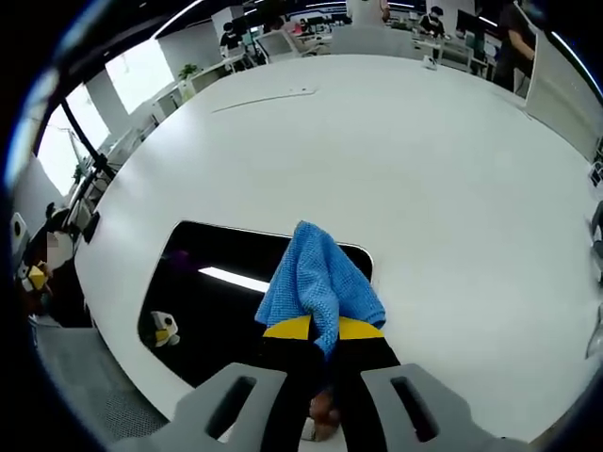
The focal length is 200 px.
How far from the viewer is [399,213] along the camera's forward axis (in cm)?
16.5

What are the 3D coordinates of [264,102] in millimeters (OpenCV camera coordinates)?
(-109, -287, 370)

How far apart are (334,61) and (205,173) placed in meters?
0.673

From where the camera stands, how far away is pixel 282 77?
48.6 cm

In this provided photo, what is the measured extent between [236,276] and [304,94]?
38.6 cm

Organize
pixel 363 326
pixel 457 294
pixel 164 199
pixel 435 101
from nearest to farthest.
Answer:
pixel 363 326 < pixel 457 294 < pixel 164 199 < pixel 435 101

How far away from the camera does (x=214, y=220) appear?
0.652ft

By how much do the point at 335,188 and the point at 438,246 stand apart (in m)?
0.111

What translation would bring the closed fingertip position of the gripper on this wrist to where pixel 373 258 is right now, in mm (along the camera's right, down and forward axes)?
(36, -33, 20)

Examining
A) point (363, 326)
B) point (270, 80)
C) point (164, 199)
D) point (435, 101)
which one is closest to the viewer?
point (363, 326)

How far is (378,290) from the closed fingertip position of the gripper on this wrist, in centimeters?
3.9

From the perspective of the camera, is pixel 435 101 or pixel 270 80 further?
pixel 270 80

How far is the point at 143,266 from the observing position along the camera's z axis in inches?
7.30

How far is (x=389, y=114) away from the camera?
10.30 inches

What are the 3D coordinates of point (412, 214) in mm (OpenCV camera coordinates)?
(90, -14, 163)

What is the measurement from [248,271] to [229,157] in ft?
0.620

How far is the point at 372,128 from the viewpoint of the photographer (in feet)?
0.796

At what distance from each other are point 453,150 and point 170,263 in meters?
0.376

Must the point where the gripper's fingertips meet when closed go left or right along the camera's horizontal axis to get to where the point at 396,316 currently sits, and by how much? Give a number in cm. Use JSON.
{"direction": "right", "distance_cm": 4.8}

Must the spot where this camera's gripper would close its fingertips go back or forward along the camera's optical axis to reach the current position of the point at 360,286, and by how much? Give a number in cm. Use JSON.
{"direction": "back", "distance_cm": 2.0}

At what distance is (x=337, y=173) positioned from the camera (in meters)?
0.203

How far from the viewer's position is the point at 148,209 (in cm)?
24.7

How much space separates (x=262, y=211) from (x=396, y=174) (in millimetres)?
143

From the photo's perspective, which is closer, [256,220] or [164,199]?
[256,220]

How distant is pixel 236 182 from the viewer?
226mm

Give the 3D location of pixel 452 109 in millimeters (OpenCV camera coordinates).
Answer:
(277, -238, 265)

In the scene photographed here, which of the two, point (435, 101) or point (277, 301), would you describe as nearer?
point (277, 301)
